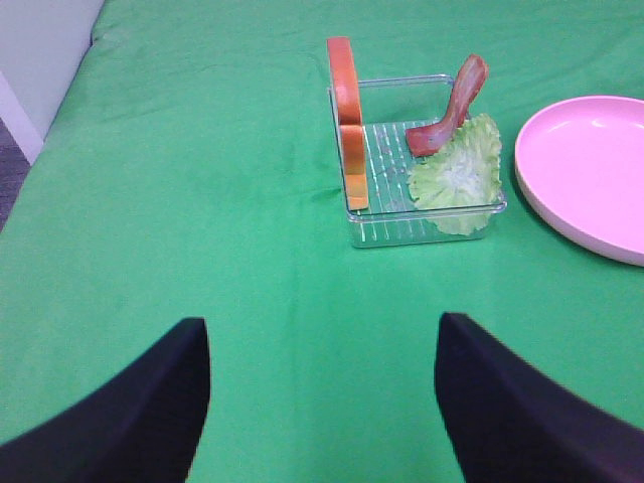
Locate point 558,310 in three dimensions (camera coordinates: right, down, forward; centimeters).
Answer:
(19.2, 7.3, 40.2)

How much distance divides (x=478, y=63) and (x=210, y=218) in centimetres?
29.4

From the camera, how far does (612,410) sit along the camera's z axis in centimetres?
35.1

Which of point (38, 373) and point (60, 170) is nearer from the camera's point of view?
point (38, 373)

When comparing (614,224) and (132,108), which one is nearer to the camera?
(614,224)

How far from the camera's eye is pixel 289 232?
460 mm

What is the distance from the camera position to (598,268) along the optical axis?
1.401ft

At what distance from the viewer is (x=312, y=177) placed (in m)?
0.51

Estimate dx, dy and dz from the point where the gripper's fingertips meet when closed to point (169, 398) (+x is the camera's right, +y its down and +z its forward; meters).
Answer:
(-0.028, 0.001, -0.029)

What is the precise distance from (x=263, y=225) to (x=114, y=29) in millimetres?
435

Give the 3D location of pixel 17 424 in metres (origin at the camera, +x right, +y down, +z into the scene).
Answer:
(-0.213, 0.144, 0.353)

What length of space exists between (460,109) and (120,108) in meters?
0.39

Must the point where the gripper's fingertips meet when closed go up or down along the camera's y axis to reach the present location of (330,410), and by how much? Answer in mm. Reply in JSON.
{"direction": "down", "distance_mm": 104}

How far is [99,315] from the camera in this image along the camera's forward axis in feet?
1.34

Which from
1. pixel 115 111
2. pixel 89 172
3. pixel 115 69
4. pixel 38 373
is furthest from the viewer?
pixel 115 69

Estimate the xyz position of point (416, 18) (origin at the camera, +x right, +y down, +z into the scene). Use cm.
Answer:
(13.6, -28.4, 70.7)

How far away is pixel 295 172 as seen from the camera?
51.2cm

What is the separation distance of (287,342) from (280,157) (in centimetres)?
21.4

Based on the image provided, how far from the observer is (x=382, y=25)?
69.7 cm

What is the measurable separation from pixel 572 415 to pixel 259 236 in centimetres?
39.3

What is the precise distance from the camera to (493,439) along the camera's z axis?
88mm

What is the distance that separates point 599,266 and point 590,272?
0.01 meters

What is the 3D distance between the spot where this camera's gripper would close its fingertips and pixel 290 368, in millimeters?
267

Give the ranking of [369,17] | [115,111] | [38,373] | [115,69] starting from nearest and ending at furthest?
[38,373]
[115,111]
[115,69]
[369,17]

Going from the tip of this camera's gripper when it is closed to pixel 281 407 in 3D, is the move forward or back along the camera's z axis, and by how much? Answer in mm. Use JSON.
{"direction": "forward", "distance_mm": 236}

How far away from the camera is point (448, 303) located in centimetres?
40.8

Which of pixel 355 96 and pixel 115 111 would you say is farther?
pixel 115 111
